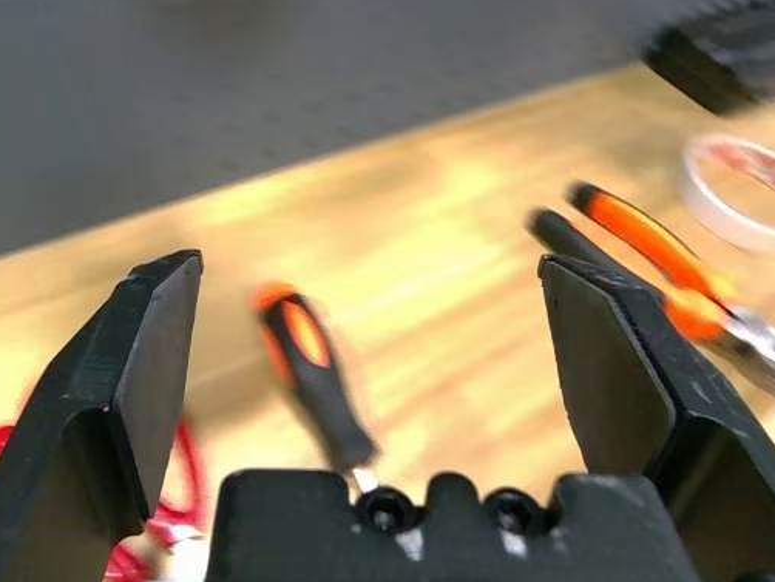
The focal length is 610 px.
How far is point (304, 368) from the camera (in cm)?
24.9
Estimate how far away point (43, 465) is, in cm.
7.1
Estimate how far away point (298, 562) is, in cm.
5.2
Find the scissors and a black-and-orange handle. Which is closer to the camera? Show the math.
Scissors: pixel (703, 306), depth ≈ 30.2 cm
Black-and-orange handle: pixel (297, 341), depth ≈ 25.4 cm
Compare the depths: 25.4 < 30.2
Answer: black-and-orange handle
